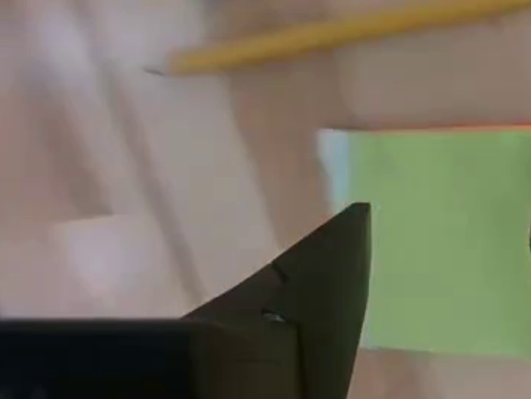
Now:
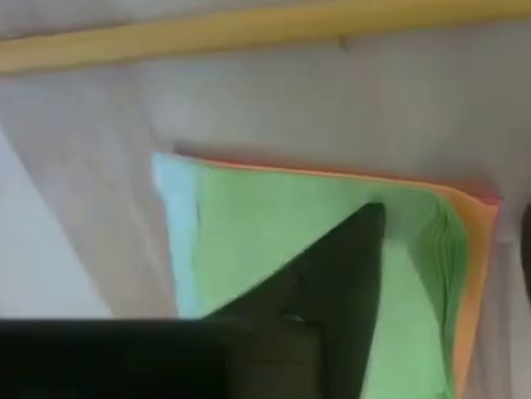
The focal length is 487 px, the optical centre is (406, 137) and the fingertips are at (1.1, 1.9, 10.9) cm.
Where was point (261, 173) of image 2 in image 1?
[404, 136]
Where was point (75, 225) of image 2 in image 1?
[272, 187]
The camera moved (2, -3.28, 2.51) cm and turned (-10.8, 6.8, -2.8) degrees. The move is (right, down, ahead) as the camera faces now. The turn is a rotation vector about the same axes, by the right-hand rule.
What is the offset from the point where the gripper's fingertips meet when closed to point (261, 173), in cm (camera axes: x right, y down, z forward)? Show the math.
Same point in image 1: (404, 136)
Lens distortion: small
Corrected for the turn = (404, 136) rotated by (10.8, -6.8, 2.8) degrees = (348, 41)
Disparity in y = 41 - 173 = -132 px
Pixels from centre = 41 - 137 = -96 px
Depth = (focal length × move down - pixels from centre × move ahead) / disparity = (487 × (-3.28) - (-96) × 2.51) / (-132) = (-1597.36 - (-240.96)) / (-132) = -1356.4 / (-132) = 10.3 cm
Right of the camera = (x - centre x) × depth / focal length = (261 - 406) × 10.3 / 487 = -3.1 cm
Down from the camera = (y - centre y) × depth / focal length = (173 - 137) × 10.3 / 487 = 0.8 cm
Offset = (right, down, depth) - fingertips = (-3.1, 0.8, 10.3) - (1.1, 1.9, 10.9) = (-4.2, -1.1, -0.6) cm
Between the fingers? maybe
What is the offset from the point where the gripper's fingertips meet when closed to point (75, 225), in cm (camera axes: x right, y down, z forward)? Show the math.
Same point in image 1: (272, 187)
Lens distortion: small
Corrected for the turn = (272, 187) rotated by (10.8, -6.8, 2.8) degrees = (207, 87)
Disparity in y = 87 - 225 = -138 px
Pixels from centre = 87 - 137 = -50 px
Depth = (focal length × move down - pixels from centre × move ahead) / disparity = (487 × (-3.28) - (-50) × 2.51) / (-138) = (-1597.36 - (-125.5)) / (-138) = -1471.86 / (-138) = 10.7 cm
Right of the camera = (x - centre x) × depth / focal length = (75 - 406) × 10.7 / 487 = -7.3 cm
Down from the camera = (y - centre y) × depth / focal length = (225 - 137) × 10.7 / 487 = 1.9 cm
Offset = (right, down, depth) - fingertips = (-7.3, 1.9, 10.7) - (1.1, 1.9, 10.9) = (-8.4, 0.0, -0.2) cm
Between the fingers? no
